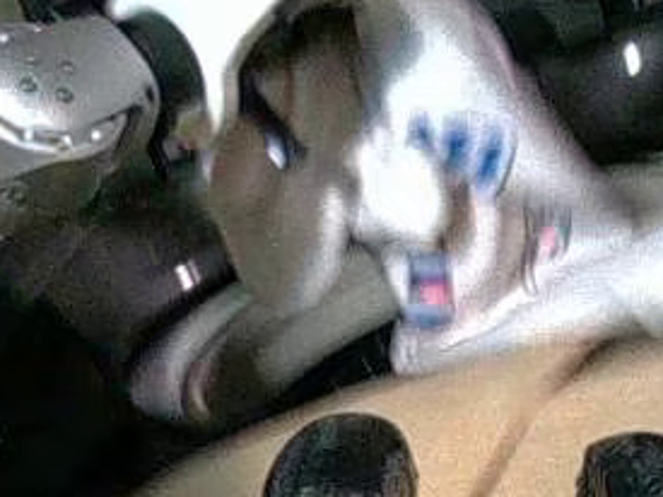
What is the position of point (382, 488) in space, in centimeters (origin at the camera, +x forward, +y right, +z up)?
(8.1, 0.4, -2.0)

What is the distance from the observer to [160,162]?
1.185ft

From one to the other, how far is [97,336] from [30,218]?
9.31 inches

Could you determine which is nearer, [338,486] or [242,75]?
[338,486]

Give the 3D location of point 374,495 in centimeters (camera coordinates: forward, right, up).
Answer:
(7.9, 0.4, -2.0)

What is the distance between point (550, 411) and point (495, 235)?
8.9cm

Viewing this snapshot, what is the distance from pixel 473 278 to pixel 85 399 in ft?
0.775

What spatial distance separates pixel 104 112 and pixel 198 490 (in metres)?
0.134

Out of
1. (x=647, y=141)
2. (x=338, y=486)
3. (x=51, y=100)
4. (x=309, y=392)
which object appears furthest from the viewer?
(x=647, y=141)

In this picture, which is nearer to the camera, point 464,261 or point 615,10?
point 464,261

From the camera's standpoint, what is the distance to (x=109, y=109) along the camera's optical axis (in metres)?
0.316

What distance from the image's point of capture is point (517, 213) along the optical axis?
0.385m

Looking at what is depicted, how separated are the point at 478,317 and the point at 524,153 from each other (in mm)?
67

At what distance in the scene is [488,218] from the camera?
1.260 feet

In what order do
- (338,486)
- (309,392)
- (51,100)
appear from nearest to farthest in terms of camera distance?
(338,486) → (51,100) → (309,392)

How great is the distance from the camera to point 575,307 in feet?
1.168

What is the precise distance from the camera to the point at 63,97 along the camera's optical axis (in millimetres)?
310

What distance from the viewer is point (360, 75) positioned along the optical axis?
0.390 m

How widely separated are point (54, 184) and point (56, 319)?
227 millimetres

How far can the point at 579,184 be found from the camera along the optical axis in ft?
1.281

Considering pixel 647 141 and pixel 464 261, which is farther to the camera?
pixel 647 141

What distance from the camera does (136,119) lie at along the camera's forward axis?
1.073ft

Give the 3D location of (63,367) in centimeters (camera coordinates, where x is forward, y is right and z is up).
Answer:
(51.8, -13.9, -6.3)
